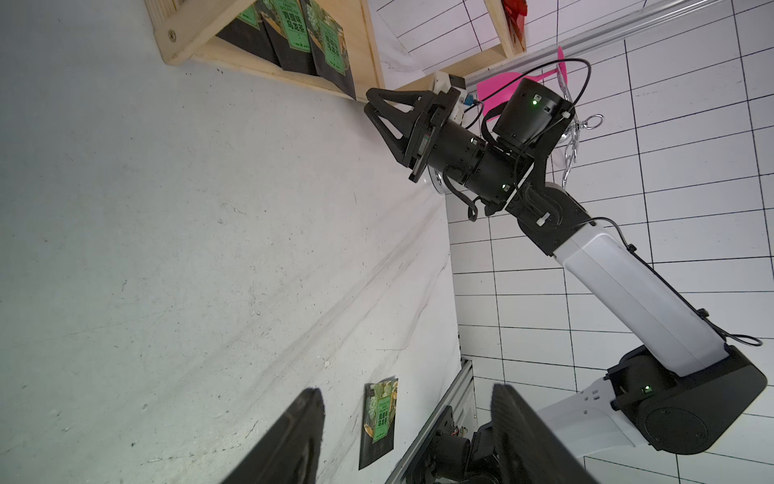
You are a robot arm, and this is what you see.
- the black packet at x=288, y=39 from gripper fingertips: 31.1 centimetres
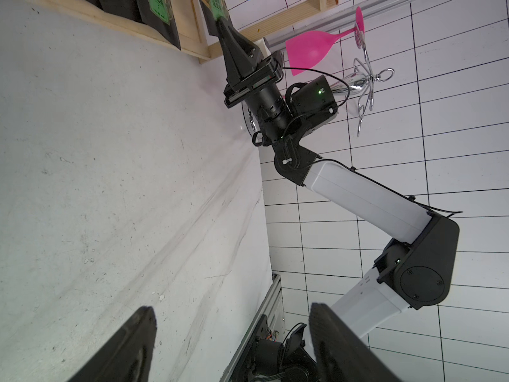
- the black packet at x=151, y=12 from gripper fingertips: 30.3 centimetres
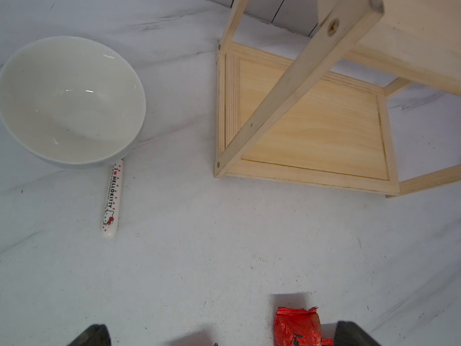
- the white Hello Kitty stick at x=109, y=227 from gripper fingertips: 19.3 centimetres
